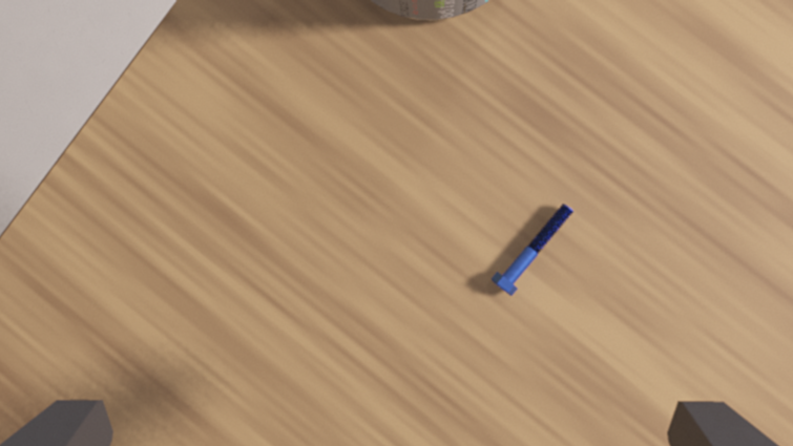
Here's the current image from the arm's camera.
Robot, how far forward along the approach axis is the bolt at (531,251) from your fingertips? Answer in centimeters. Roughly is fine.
Roughly 9 cm.
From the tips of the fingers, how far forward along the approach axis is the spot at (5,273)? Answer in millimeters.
Roughly 102 mm.
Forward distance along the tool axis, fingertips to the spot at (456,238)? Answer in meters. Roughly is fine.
Roughly 0.10 m.
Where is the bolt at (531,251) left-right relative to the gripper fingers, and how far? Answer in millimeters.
Right: 46 mm.
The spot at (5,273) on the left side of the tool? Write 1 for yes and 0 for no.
1
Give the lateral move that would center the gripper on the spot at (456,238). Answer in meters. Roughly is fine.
Right: 0.02 m.
